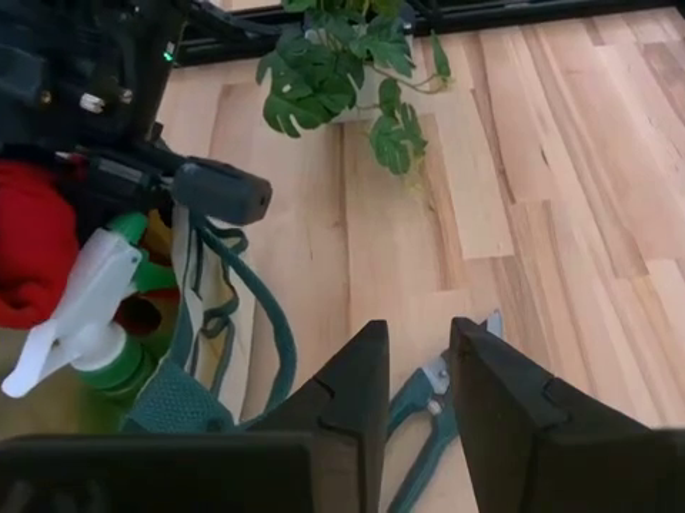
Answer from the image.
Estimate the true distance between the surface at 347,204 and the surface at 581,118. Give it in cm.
approx. 24.2 cm

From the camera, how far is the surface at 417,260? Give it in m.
approx. 0.375 m

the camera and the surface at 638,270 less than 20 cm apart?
nope

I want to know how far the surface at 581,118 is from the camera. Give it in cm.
approx. 43.1 cm

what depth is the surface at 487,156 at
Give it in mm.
approx. 423 mm

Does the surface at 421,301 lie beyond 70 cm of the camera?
nope

